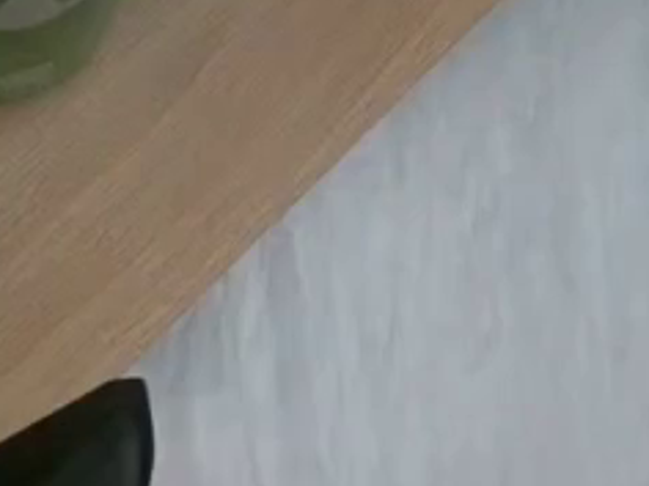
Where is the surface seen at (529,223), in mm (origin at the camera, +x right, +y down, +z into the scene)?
(67, -6, 291)

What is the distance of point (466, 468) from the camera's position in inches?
11.02

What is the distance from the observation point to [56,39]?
0.15 meters

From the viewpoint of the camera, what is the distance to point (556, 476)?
0.29 m

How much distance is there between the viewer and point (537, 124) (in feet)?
0.96

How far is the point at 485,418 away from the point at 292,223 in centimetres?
8.8

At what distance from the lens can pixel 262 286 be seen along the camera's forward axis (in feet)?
0.86

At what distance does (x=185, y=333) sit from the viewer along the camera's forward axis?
0.25 metres

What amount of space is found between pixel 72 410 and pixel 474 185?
8.19 inches

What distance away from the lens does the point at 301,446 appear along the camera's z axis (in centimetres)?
26.3

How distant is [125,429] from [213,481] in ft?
0.56

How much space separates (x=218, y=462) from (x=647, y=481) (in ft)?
0.49

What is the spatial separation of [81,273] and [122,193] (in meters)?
0.02

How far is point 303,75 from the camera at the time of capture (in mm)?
220

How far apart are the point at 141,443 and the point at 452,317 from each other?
0.19m

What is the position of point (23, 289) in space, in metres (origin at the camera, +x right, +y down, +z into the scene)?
(-0.065, 0.010, 0.197)

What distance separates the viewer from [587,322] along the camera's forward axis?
0.30m

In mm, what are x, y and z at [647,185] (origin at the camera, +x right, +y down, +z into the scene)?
(112, -20, 307)
